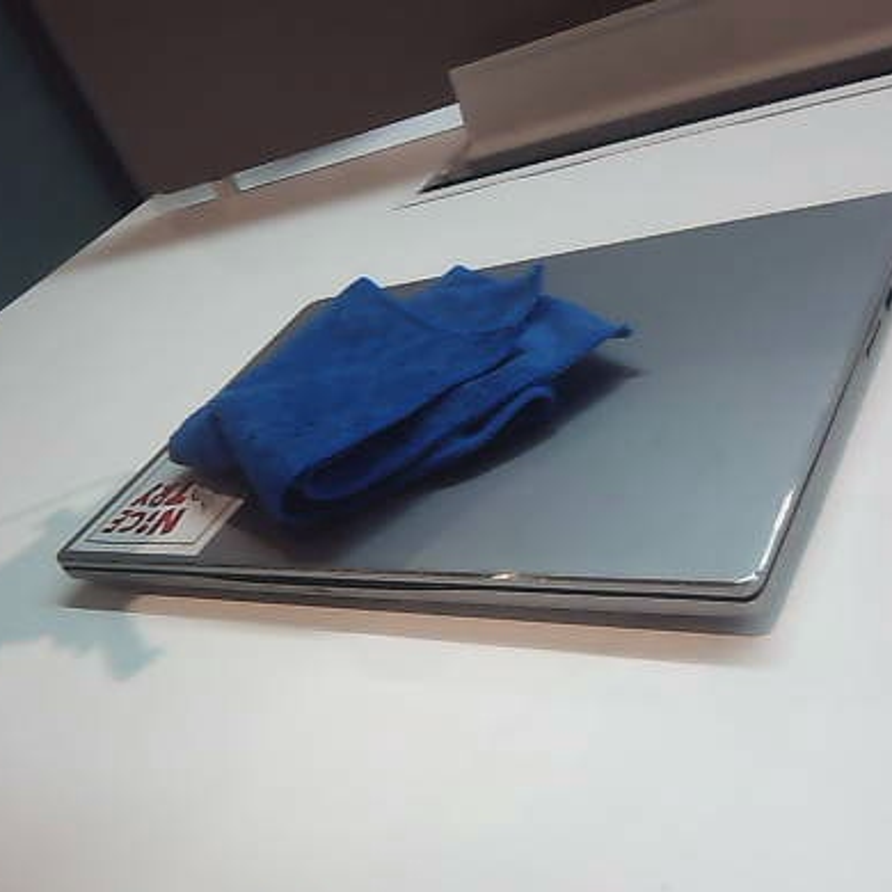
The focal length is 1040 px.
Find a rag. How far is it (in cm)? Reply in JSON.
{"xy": [392, 389], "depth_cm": 38.8}
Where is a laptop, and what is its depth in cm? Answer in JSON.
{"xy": [712, 437], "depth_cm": 33.0}
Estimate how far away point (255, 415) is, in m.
0.40
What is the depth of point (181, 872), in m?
0.30
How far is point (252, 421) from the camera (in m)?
0.39
